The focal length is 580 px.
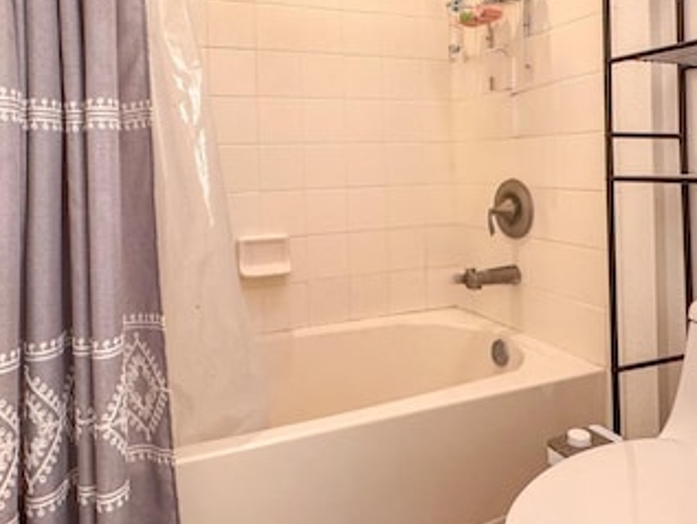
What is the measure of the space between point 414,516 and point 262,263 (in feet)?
2.80

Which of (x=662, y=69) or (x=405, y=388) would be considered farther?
(x=405, y=388)

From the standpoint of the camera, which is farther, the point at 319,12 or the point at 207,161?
the point at 319,12

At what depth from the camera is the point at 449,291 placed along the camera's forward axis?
87.2 inches

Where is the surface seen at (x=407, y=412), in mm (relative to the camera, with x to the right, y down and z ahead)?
(140, 330, 1413)

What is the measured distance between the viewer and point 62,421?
109 cm

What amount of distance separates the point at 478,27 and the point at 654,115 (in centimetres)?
79

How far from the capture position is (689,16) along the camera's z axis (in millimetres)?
1241

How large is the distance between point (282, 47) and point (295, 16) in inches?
4.6

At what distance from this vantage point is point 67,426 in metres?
1.13

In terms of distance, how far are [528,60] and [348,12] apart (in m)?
0.65

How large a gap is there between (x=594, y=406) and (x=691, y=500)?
0.65 metres

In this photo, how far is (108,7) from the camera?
982 millimetres

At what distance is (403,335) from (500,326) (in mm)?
335

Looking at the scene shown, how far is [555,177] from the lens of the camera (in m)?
1.66

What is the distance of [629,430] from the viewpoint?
1539 mm

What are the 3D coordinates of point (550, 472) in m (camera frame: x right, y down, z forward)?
(0.36, 0.35, 1.08)

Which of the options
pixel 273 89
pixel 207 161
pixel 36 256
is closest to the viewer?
pixel 36 256

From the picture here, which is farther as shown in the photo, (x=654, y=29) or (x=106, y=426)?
(x=654, y=29)

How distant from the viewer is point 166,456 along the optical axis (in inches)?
47.5

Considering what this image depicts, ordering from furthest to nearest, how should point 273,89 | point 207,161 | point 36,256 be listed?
point 273,89 > point 207,161 > point 36,256

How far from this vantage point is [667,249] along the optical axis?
4.59 feet

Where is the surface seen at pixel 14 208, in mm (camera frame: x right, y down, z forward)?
(-553, -98, 971)
